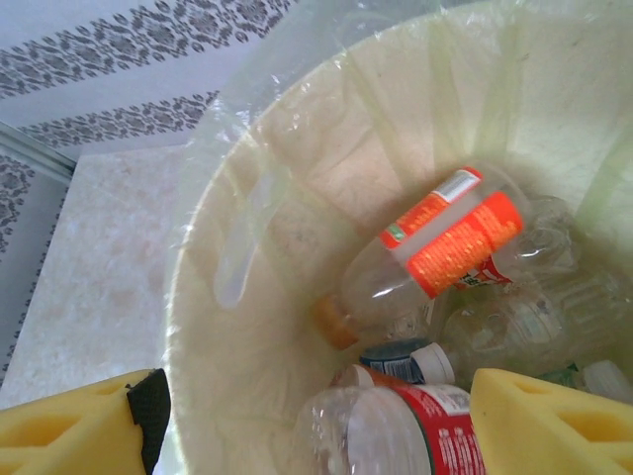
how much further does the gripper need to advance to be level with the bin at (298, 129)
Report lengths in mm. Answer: 148 mm
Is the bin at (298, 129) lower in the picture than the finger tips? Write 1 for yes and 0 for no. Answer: 0
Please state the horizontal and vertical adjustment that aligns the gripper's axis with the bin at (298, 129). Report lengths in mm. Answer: left by 10 mm / up by 36 mm
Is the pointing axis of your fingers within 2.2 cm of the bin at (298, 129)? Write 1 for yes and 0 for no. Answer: 0
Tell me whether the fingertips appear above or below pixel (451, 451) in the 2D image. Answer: above
